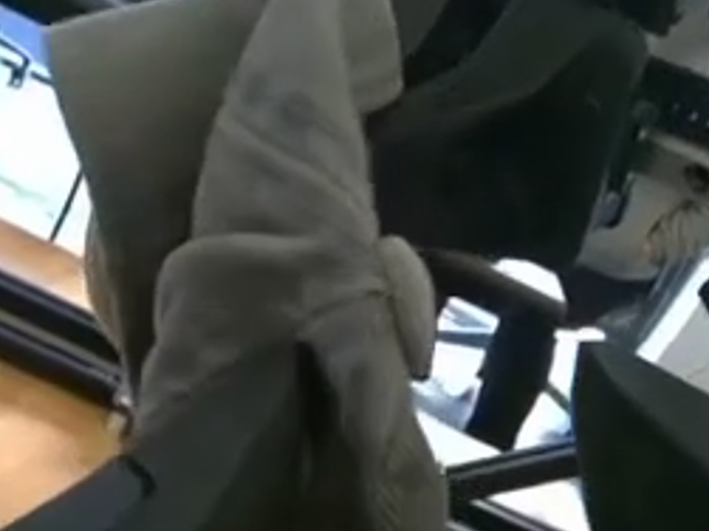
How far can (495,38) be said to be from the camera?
0.185 metres

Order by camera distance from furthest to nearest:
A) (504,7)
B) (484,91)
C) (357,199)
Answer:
(504,7)
(484,91)
(357,199)

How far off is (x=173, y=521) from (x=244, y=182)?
0.160 feet

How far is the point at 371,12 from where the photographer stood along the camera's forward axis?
0.413ft

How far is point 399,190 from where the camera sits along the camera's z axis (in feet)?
0.559

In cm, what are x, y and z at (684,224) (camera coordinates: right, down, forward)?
(7.3, -0.9, 20.5)

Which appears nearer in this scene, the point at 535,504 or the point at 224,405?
the point at 224,405

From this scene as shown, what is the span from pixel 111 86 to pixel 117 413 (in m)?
0.538

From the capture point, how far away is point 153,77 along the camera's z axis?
0.120m

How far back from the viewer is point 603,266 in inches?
8.55

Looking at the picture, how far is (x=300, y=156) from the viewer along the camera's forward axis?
0.344 feet

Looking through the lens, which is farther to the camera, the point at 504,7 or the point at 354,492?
the point at 504,7

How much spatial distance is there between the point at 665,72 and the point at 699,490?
14.0 centimetres

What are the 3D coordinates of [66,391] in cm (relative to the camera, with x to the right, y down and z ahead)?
(-19.9, 8.6, 62.9)

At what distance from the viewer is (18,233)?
75.6cm

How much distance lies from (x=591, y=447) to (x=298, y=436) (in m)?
0.030

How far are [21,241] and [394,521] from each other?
0.709 meters

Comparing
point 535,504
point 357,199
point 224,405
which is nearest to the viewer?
point 224,405

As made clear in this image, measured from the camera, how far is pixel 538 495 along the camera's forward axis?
0.768 metres

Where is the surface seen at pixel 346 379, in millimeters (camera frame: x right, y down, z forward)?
(-1, 12, 95)

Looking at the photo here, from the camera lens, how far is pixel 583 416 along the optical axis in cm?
8.9

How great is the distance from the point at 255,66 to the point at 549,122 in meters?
0.088

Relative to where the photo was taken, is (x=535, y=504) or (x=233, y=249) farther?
(x=535, y=504)
